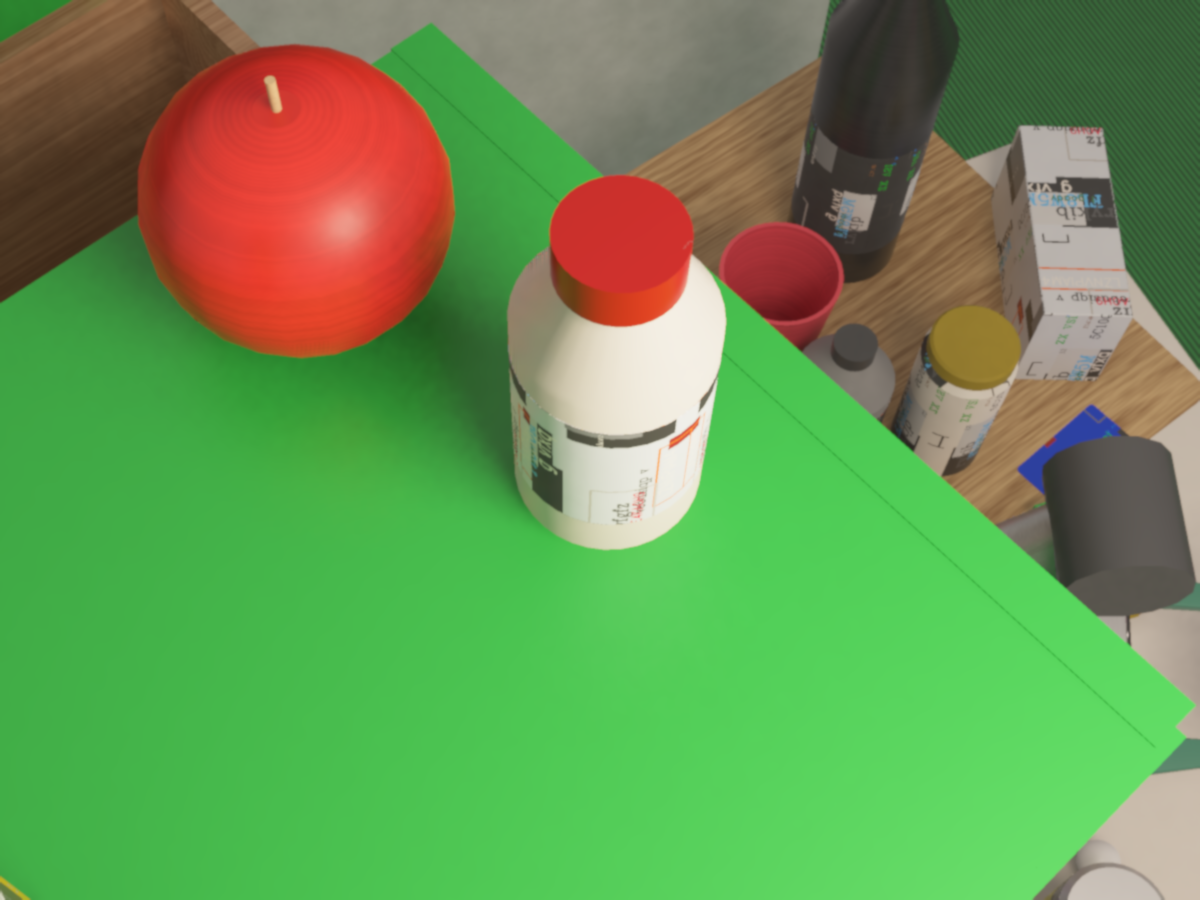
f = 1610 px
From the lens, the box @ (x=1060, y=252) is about 1171 millimeters away.
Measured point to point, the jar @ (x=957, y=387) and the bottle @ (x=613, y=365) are 770 millimeters apart.
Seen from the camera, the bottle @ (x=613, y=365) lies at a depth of 346 millimeters.
